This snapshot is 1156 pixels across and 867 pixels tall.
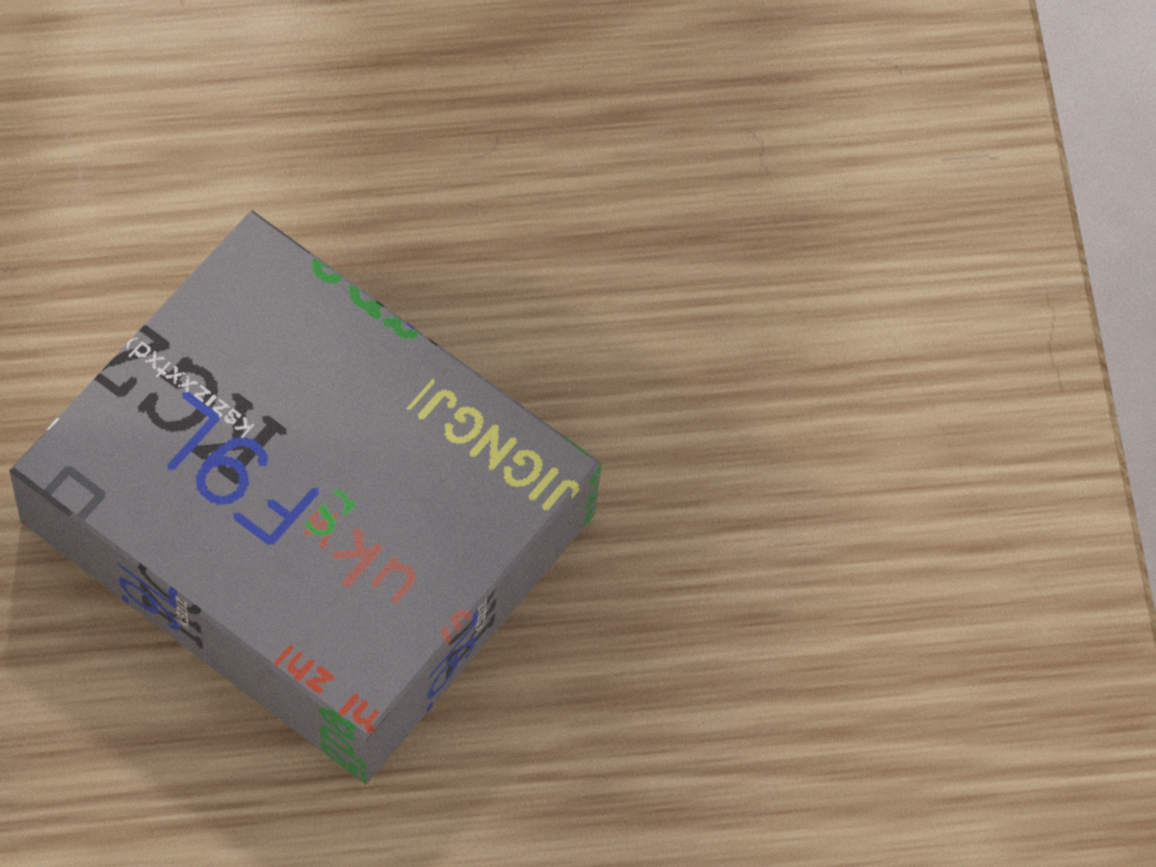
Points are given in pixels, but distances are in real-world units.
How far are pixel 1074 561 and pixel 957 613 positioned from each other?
2.7 cm

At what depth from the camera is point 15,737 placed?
2.398ft

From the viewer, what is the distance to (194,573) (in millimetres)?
717

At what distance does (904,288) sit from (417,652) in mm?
138

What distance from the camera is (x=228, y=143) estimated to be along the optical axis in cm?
78.7

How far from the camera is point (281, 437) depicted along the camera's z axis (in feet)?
2.395

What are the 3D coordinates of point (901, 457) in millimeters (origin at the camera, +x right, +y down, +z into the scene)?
(65, 5, 765)

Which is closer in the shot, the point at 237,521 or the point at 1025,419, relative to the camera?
the point at 237,521

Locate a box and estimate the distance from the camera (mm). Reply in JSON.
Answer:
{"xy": [306, 493], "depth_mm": 725}

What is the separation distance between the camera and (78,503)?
2.369 ft

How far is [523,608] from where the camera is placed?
29.42 inches

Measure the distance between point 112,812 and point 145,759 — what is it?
0.041ft

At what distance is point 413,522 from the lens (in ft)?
2.375

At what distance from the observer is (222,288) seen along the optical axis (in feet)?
2.436

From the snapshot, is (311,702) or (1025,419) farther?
(1025,419)

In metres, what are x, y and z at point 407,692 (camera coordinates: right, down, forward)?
(-0.032, 0.049, 0.711)

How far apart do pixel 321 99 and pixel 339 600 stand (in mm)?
127
